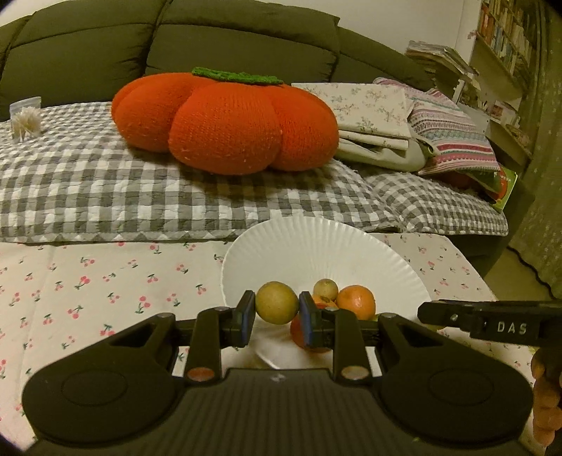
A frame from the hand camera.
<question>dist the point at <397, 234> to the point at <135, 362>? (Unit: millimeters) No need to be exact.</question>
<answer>385</answer>
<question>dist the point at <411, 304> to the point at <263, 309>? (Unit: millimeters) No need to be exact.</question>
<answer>183</answer>
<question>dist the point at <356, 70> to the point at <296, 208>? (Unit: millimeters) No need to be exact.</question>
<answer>742</answer>
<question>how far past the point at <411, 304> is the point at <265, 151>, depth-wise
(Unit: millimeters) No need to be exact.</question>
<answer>44</answer>
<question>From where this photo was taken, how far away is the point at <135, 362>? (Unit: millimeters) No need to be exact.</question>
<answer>60</answer>
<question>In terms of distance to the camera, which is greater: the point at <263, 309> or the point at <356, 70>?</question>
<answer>point at <356, 70></answer>
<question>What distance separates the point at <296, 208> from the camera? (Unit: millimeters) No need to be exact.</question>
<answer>335</answer>
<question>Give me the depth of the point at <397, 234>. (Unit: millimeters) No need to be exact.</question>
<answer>371</answer>
